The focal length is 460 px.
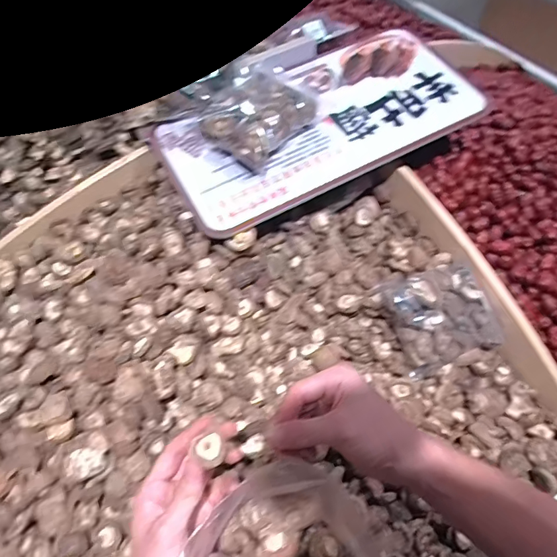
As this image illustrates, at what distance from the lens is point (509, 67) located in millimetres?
1220

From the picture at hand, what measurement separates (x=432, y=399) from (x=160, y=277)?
1.340 ft

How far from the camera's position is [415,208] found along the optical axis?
0.71 meters

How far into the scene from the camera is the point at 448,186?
2.442 feet

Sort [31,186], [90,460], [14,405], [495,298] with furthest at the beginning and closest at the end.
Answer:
[31,186] → [495,298] → [14,405] → [90,460]

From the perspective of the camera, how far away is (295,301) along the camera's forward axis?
65.4 centimetres

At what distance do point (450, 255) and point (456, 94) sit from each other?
0.849 ft

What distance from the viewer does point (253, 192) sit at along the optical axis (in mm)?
636

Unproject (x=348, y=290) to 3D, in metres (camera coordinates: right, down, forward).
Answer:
(0.103, 0.018, 0.677)

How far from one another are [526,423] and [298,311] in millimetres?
358

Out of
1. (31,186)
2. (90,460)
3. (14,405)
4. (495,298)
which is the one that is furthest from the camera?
(31,186)

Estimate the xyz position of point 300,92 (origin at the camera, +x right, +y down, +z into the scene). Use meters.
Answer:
(0.033, -0.280, 0.692)

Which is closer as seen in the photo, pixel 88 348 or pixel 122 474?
pixel 122 474

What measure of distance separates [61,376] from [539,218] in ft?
2.56

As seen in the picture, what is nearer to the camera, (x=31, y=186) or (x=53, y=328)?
(x=53, y=328)

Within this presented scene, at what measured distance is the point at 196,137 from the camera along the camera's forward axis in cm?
69.5

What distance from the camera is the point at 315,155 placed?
0.67 meters

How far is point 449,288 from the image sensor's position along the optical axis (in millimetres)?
634

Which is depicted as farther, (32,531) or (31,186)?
(31,186)

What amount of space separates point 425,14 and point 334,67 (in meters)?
0.95

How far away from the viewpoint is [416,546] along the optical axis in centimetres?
54.3

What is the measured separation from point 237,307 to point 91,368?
0.20 m

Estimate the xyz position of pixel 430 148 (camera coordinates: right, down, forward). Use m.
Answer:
(0.263, -0.225, 0.798)
